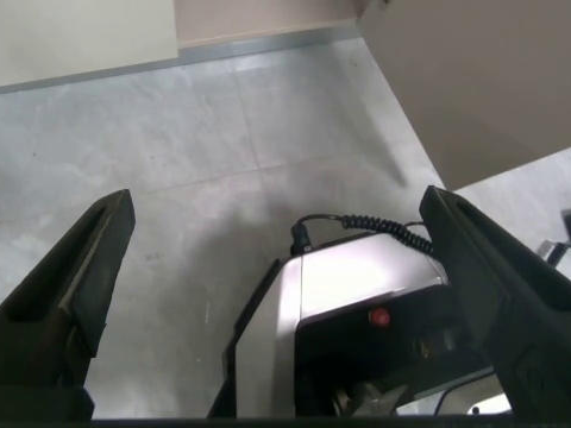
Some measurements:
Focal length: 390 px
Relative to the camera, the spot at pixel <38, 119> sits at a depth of 29.5 in.
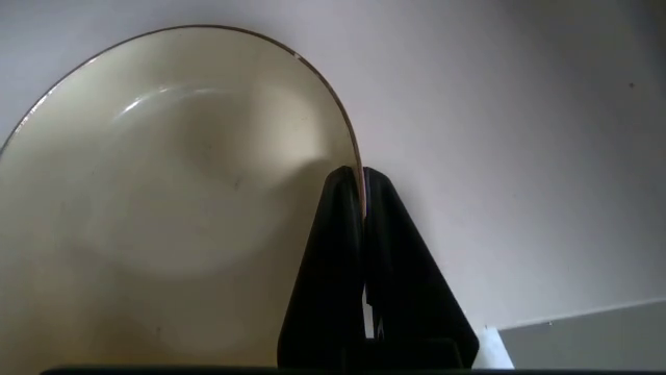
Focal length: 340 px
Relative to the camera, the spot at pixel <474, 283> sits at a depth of 5.0 in.
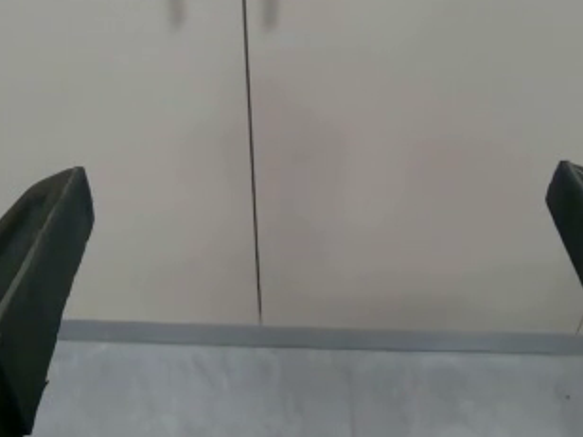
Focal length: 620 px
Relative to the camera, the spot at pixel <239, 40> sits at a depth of 21.6 in.
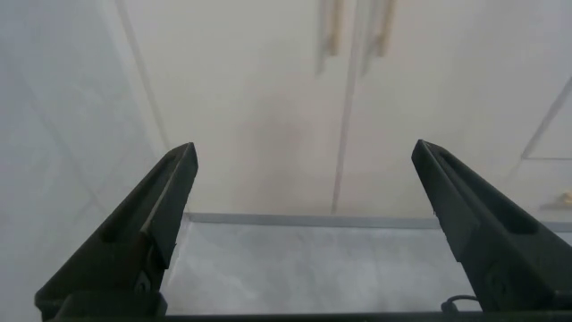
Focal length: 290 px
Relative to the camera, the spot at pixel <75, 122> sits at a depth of 18.7 in.
